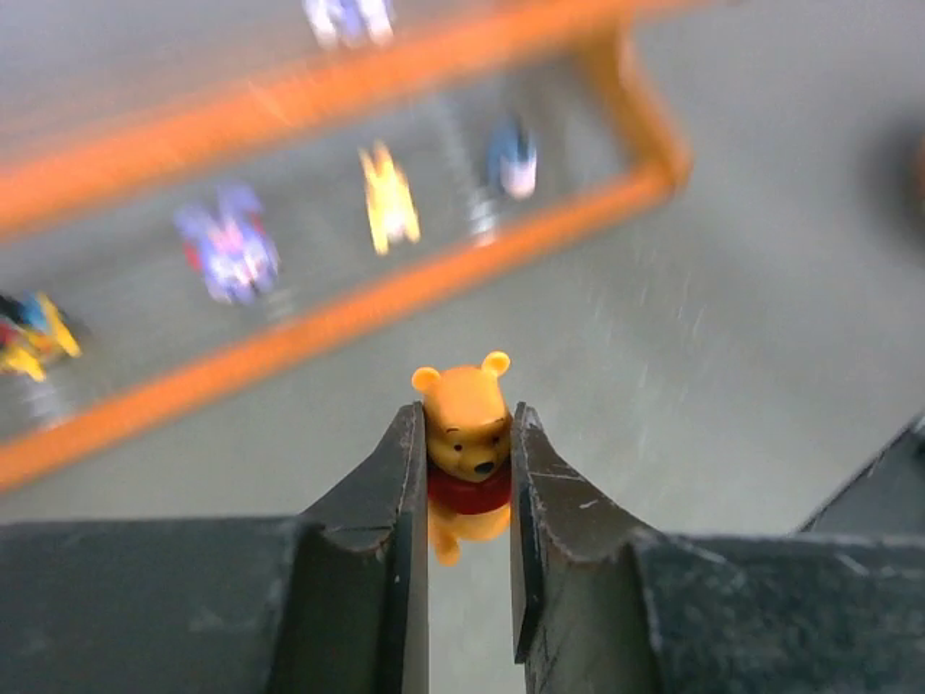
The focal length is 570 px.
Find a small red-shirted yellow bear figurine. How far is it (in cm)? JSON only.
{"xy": [467, 412], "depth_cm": 12.9}
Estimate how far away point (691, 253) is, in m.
0.393
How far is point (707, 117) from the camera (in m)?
0.424
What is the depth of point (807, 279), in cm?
40.1
